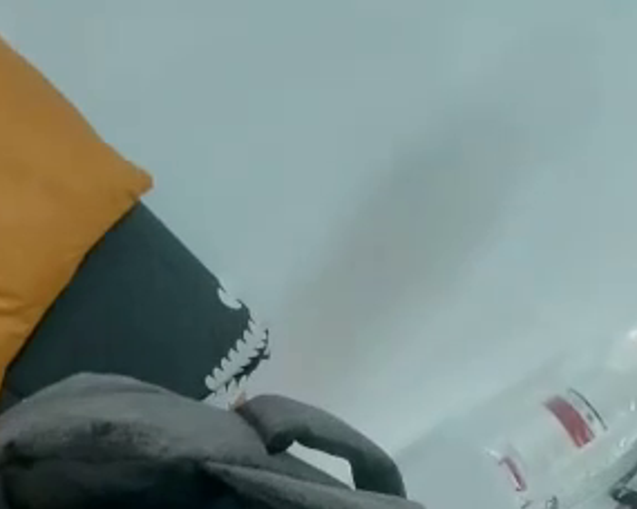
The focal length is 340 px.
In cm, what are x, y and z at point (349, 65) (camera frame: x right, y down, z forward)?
(3.0, -25.8, 47.2)

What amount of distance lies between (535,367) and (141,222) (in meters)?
0.995

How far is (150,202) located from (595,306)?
108.4cm

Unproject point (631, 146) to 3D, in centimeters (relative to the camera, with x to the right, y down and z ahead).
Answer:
(66.8, -31.4, 59.5)

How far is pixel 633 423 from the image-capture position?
0.572m

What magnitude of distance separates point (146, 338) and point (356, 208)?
14.06 inches

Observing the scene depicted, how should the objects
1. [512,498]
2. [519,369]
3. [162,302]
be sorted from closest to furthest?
1. [162,302]
2. [512,498]
3. [519,369]

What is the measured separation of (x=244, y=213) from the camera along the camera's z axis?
1.731 ft

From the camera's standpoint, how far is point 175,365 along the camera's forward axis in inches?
18.50

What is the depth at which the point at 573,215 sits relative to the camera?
0.653 m

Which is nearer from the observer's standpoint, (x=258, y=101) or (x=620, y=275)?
(x=258, y=101)

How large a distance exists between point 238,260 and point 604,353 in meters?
1.195

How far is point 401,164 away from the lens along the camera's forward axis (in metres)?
0.547

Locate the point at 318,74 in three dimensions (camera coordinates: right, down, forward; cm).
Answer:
(-0.9, -24.0, 47.1)

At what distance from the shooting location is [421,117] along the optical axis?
0.519 metres

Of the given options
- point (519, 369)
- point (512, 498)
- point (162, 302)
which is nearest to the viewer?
point (162, 302)

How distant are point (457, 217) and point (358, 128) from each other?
9.53 inches

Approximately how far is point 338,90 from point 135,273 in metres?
0.347

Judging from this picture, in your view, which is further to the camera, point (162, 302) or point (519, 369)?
point (519, 369)

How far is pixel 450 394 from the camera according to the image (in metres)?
0.786

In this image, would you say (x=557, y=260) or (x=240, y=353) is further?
(x=557, y=260)

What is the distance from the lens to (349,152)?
525 millimetres

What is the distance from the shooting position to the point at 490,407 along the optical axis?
0.847 meters
